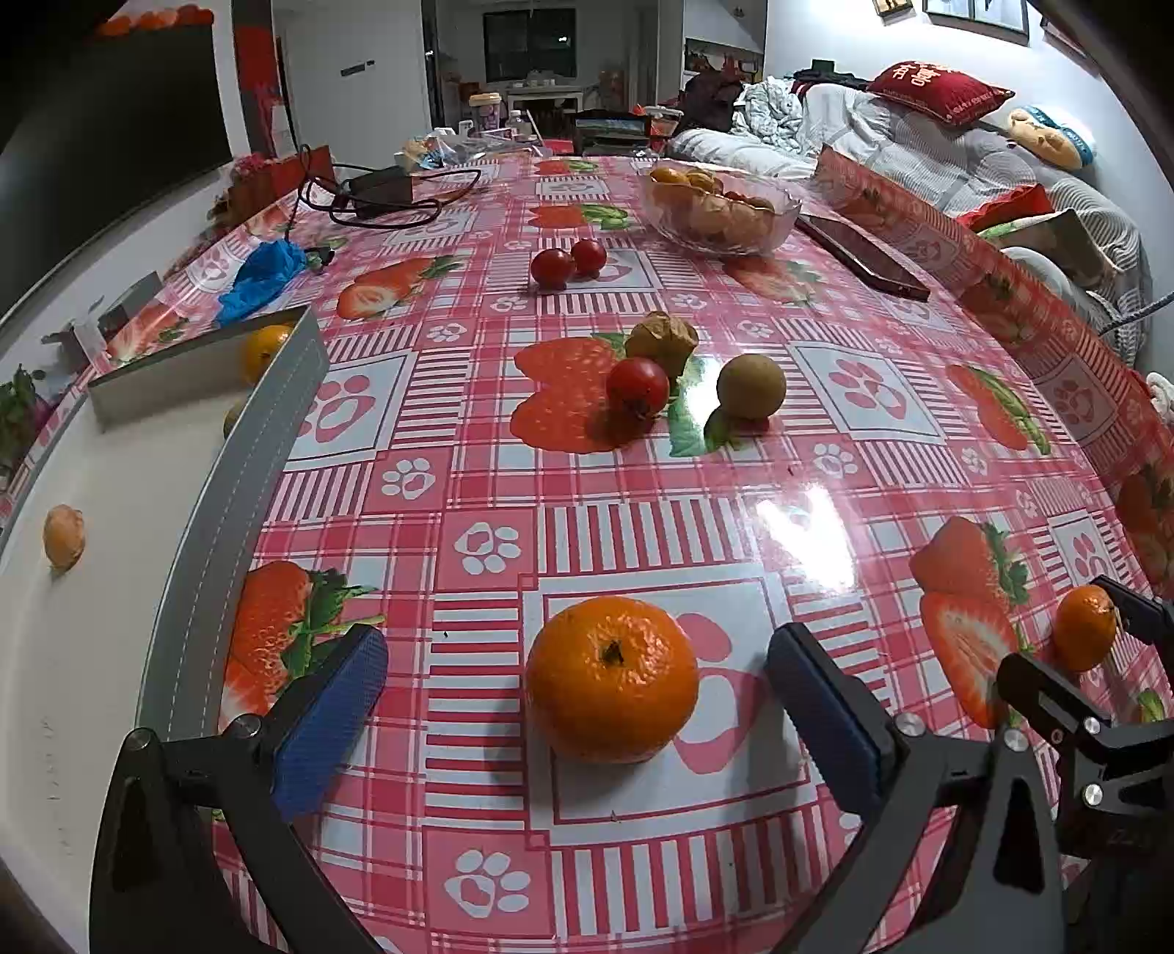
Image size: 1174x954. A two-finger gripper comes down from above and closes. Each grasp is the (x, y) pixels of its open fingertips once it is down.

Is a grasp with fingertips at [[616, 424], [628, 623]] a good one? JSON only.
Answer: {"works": false, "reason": "finger_hits_object"}

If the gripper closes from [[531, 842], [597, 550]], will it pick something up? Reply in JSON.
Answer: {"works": true}

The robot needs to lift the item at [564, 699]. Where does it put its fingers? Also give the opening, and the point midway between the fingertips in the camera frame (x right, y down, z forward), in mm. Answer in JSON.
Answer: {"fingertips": [[489, 658], [730, 720]], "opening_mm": 59, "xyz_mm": [8, 44, 97]}

